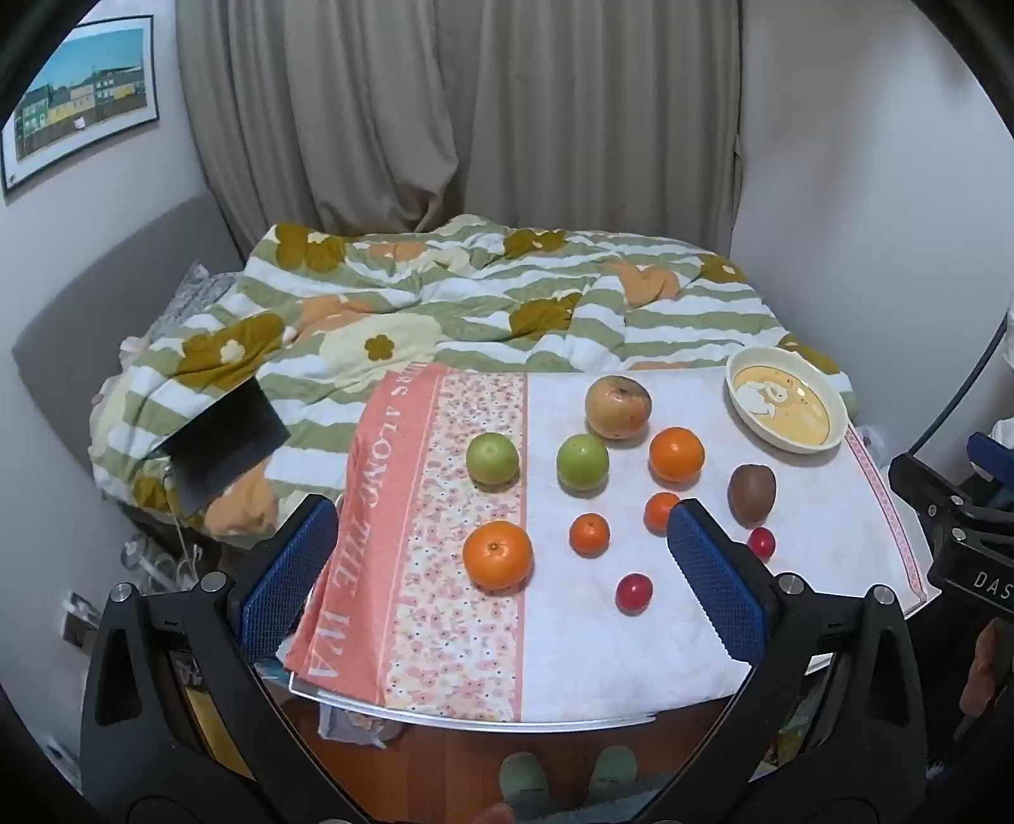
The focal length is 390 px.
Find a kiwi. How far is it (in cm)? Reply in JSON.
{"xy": [751, 485], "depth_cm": 32.3}
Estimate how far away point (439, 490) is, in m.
0.39
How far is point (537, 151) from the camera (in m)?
1.28
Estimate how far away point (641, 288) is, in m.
0.99
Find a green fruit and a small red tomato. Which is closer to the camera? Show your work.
Green fruit: at (582, 459), depth ≈ 35.5 cm
Small red tomato: at (635, 587), depth ≈ 27.8 cm
Depths: 27.8 < 35.5
Closer: small red tomato
